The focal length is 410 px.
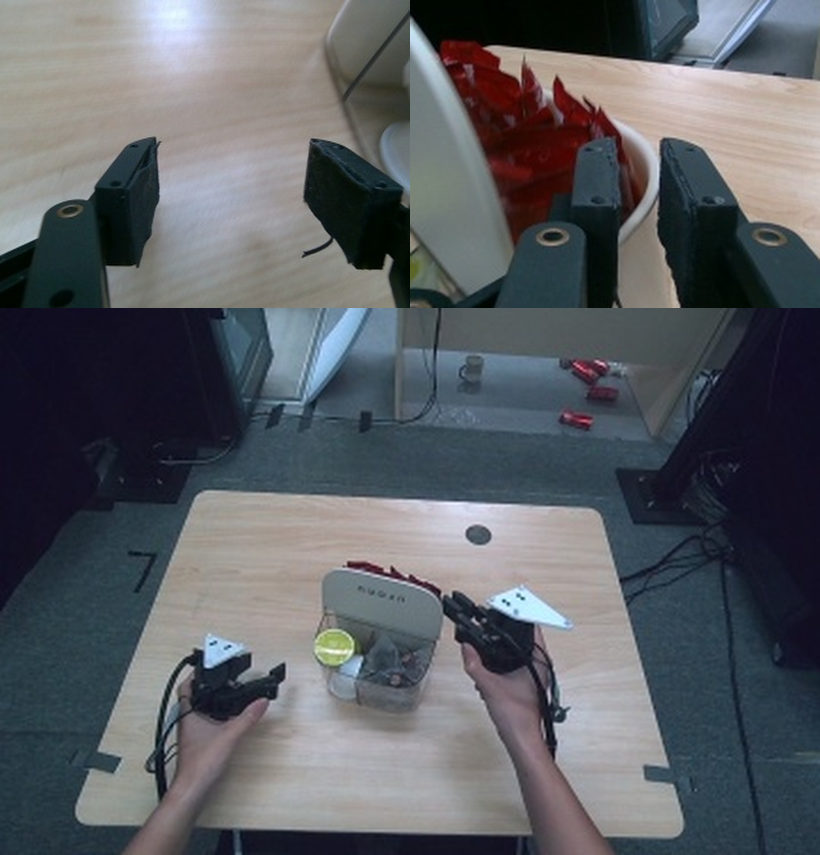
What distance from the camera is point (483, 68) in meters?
0.177

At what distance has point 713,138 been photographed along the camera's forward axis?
367mm

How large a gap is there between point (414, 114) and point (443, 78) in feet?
0.064

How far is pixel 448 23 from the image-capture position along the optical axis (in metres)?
1.313

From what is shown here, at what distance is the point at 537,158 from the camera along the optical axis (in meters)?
0.135

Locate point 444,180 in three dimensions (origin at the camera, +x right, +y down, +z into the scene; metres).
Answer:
(-0.039, 0.006, 0.093)

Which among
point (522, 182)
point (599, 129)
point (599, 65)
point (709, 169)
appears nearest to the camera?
point (709, 169)

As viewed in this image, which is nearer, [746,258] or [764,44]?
[746,258]

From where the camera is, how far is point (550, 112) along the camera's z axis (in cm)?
14.0

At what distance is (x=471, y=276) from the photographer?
0.116 m

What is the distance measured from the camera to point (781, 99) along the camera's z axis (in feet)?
1.307

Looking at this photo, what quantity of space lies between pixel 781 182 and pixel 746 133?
0.217ft

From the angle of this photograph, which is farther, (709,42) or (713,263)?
(709,42)

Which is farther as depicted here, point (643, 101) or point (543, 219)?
point (643, 101)

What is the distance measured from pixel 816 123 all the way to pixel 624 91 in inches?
7.73

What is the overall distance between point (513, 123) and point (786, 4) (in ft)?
7.560

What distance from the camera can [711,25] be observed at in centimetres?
207.8

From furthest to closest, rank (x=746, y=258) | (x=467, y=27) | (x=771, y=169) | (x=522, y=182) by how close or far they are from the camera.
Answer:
(x=467, y=27) > (x=771, y=169) > (x=522, y=182) > (x=746, y=258)

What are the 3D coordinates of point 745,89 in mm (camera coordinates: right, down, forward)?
(132, -66, 421)

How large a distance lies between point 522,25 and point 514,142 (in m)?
1.507

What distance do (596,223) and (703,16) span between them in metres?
2.300

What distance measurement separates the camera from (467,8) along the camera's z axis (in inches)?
53.75

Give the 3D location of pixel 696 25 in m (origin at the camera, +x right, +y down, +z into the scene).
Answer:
(0.408, -0.648, 2.069)
